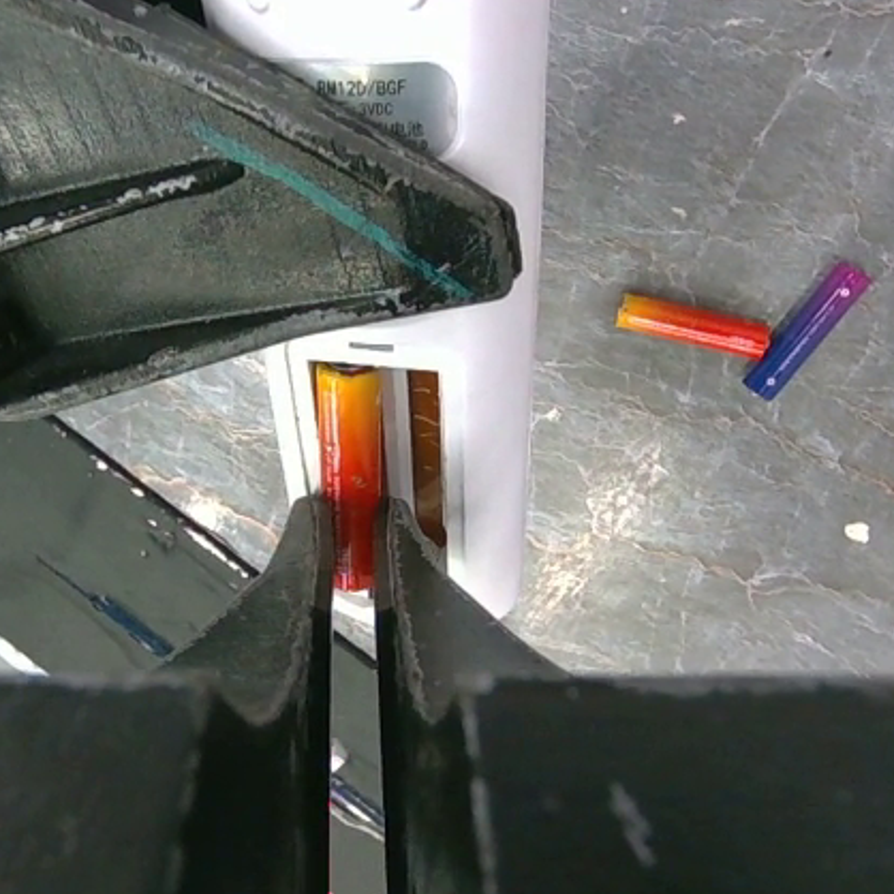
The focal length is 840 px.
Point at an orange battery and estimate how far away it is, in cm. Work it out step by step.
Position in the image: (738, 336)
Edge pixels: (621, 309), (769, 343)
Size in pixels = sqrt((769 - 621)^2 + (343 - 309)^2) = 152 px
Physical size ≈ 4.2 cm
Distance from the camera = focal length * physical size / size in pixels = 840 * 4.2 / 152 = 23.2 cm
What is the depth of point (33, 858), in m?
0.03
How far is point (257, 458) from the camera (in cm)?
31.9
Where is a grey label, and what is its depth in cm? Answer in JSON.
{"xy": [405, 97], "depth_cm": 10.0}
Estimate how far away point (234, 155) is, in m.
0.10
